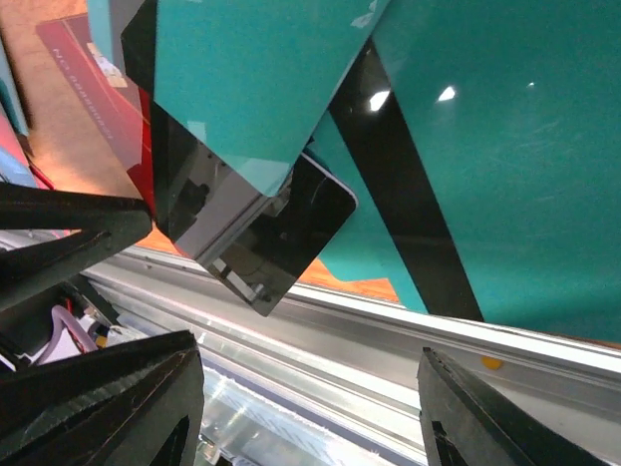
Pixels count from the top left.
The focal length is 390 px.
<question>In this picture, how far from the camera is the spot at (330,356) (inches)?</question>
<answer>roughly 5.5 inches</answer>
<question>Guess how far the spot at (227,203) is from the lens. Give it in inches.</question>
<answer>roughly 4.1 inches</answer>
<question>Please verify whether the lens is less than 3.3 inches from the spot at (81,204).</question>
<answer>no</answer>
